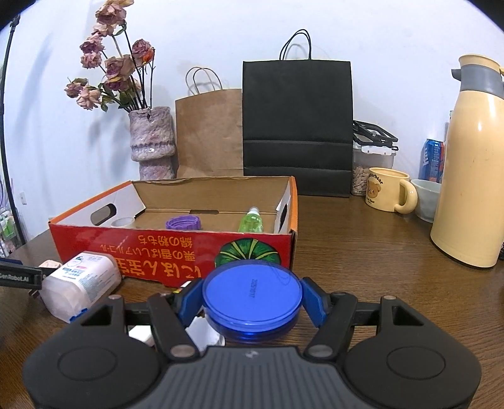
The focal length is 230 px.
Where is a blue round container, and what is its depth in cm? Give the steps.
Pixel: (252, 300)
Edges: (203, 301), (301, 301)
Apparent span = 301 - 203 = 98 px
Actual span ≈ 5.2 cm
Depth = focal length * actual span / apparent span = 230 * 5.2 / 98 = 12.2 cm
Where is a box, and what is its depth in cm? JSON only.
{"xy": [147, 252], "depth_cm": 21.9}
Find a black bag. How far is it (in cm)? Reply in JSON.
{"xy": [298, 105], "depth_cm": 47.0}
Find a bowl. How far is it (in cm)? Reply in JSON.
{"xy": [427, 191], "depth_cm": 34.9}
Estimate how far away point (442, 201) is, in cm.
27.8
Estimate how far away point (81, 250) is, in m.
0.239
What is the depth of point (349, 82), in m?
0.417
